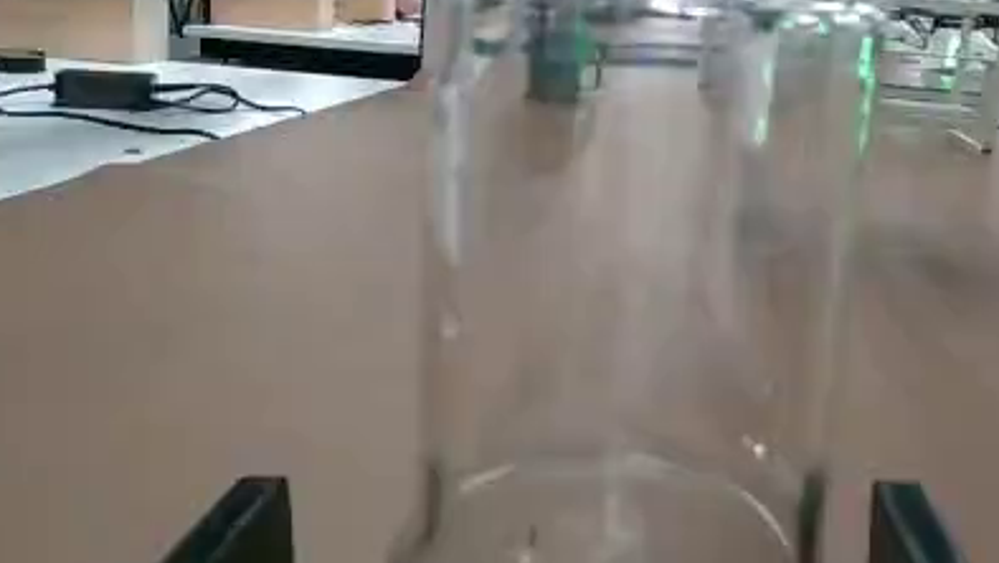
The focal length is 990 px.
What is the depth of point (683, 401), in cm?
10.4
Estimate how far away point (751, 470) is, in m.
0.108
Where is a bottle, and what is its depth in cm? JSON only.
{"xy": [650, 39], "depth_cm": 9.5}
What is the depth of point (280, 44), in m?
2.054
